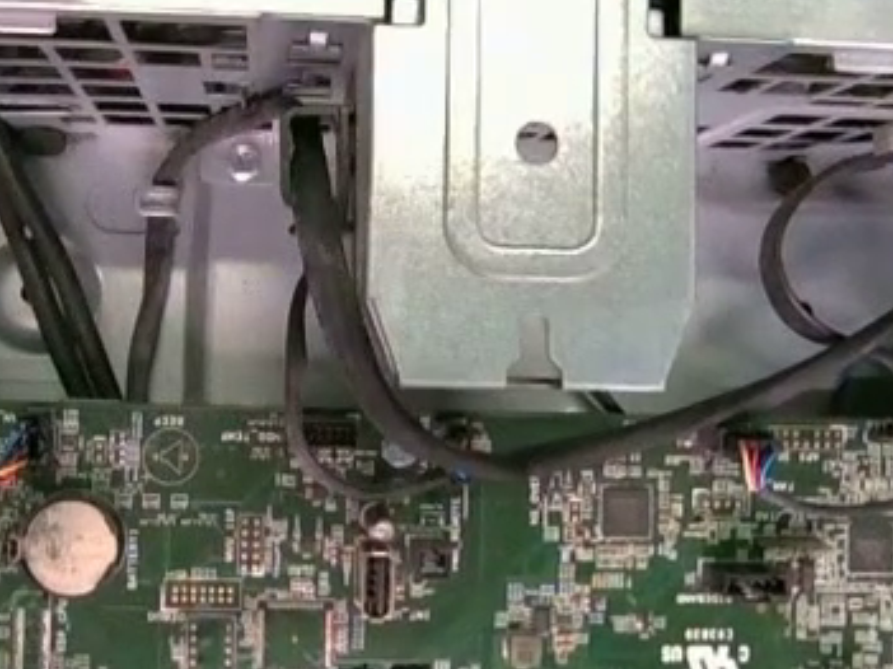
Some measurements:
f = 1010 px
(1) Point to the green motherboard, then give the depth in cm.
Solution: <604, 545>, 22.7 cm
(2) Find a coin battery and give the pixel.
Solution: <72, 545>
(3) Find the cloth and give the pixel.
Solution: Not in frame.
